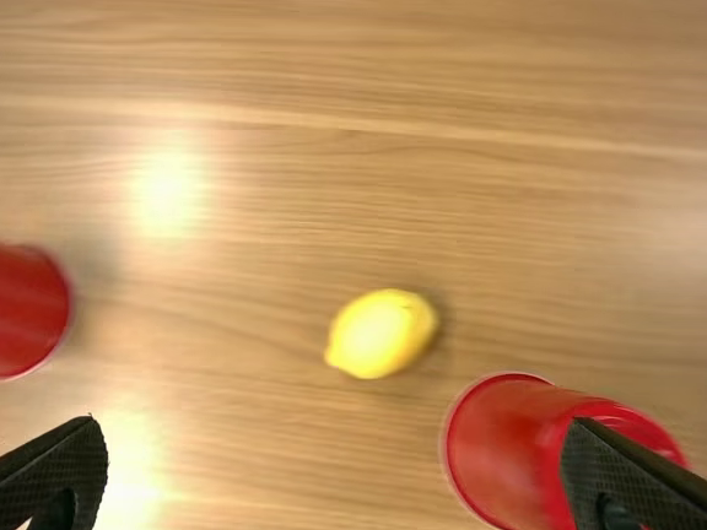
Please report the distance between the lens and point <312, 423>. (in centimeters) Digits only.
30.6

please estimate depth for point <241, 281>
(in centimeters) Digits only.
33.0

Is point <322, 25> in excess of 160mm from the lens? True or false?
True

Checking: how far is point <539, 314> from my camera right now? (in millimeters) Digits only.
327

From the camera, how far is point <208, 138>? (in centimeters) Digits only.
35.9

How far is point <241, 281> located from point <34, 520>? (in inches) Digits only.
10.0

